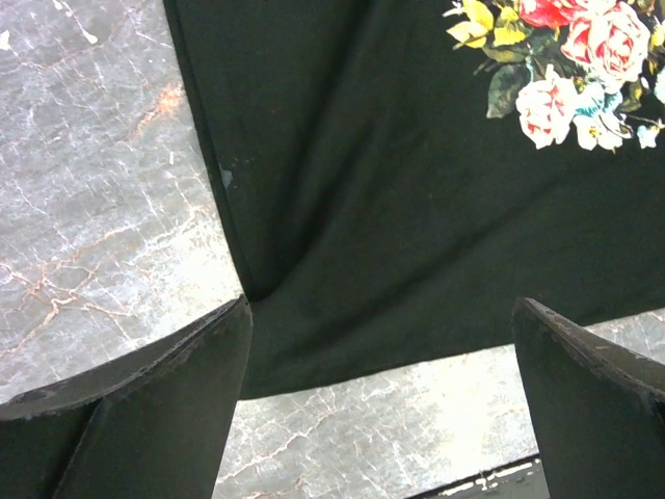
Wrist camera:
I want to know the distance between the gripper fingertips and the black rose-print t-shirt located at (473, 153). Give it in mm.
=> About 223 millimetres.
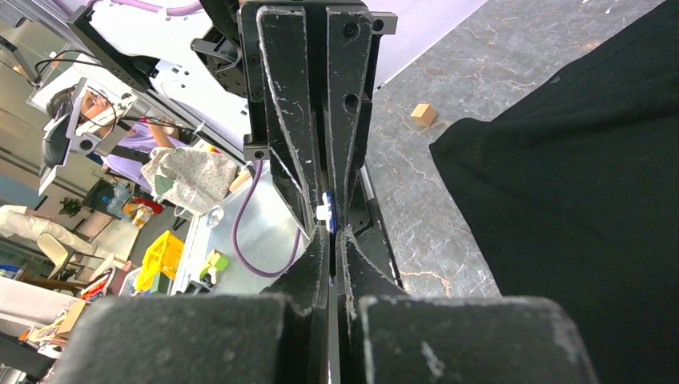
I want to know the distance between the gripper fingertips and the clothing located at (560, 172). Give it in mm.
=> About 309 millimetres.
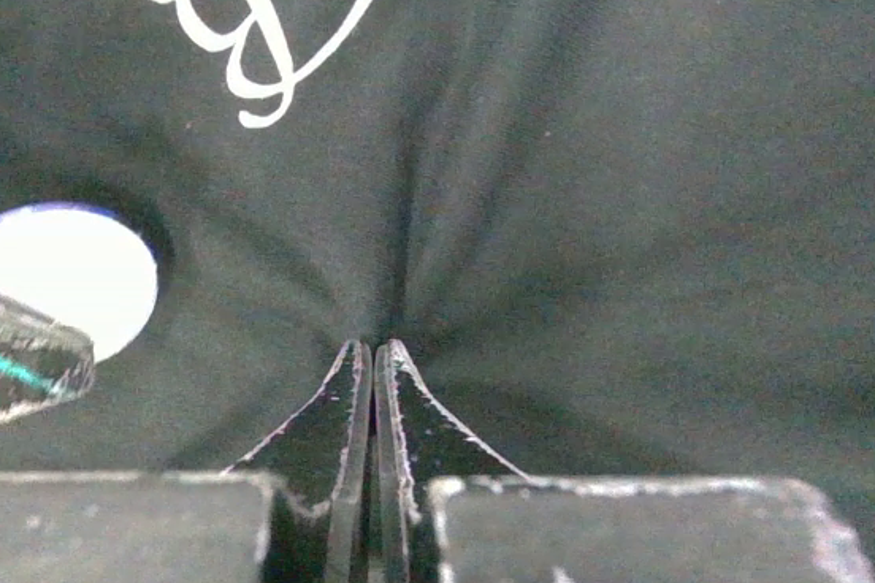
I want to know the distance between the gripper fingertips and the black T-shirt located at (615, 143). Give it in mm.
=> About 69 millimetres.
